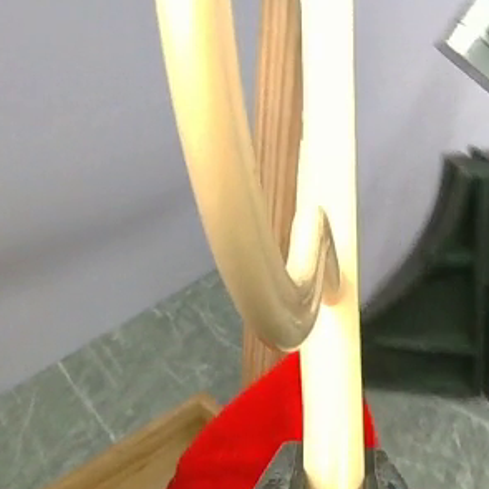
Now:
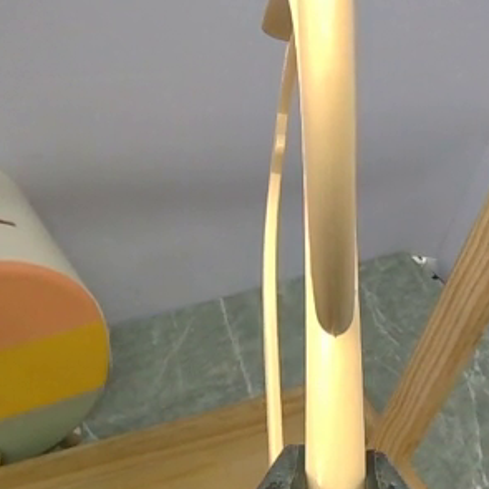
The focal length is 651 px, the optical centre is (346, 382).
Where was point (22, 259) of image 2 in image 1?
out of view
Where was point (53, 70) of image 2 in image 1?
out of view
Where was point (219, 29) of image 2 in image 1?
out of view
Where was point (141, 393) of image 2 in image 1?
[4, 476]
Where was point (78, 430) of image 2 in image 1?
out of view
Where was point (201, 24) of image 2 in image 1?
out of view
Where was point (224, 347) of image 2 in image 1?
[76, 406]
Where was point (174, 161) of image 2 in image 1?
out of view
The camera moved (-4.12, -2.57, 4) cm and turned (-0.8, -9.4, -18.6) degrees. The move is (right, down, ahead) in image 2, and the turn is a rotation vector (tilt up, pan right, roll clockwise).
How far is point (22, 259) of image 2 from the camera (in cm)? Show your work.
In image 1: out of view, so can't triangulate
Estimated depth ≈ 46.9 cm
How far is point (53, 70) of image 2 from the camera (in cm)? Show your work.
In image 1: out of view, so can't triangulate
Estimated depth ≈ 53.4 cm
